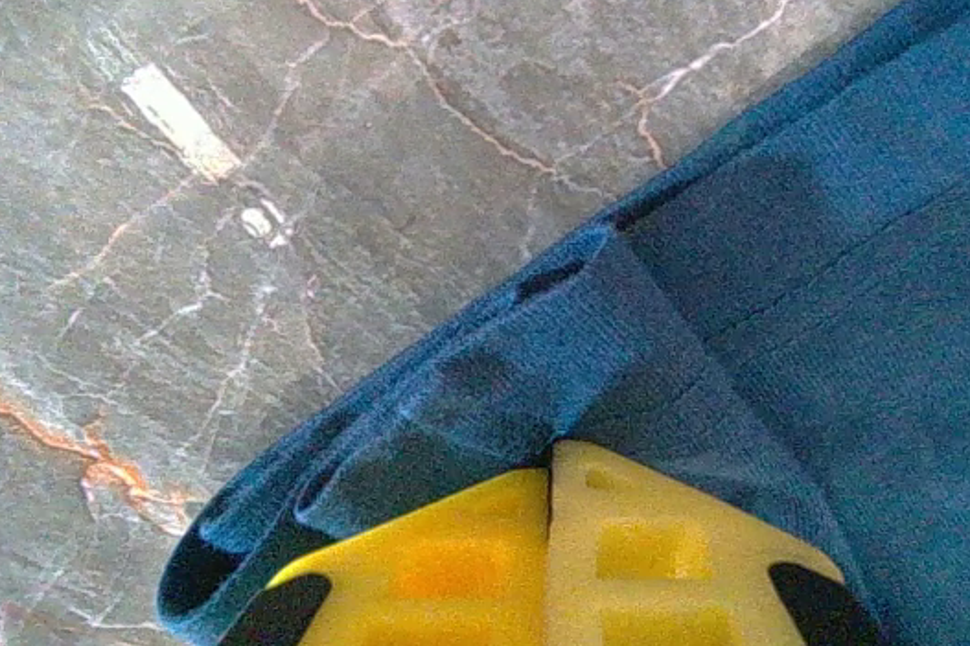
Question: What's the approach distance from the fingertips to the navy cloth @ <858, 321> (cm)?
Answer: 0.9

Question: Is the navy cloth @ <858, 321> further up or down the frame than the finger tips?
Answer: up

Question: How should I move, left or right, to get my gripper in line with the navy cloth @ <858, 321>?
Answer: right

